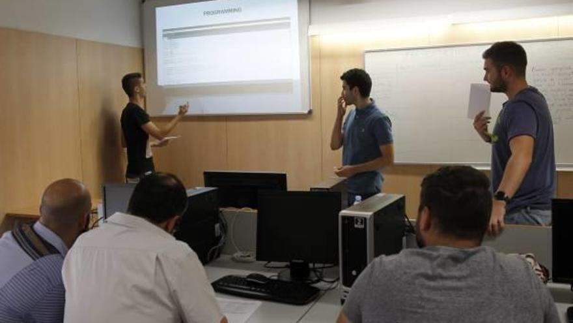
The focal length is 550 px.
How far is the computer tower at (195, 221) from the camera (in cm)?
280.5
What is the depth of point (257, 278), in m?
2.424
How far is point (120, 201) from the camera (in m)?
2.953
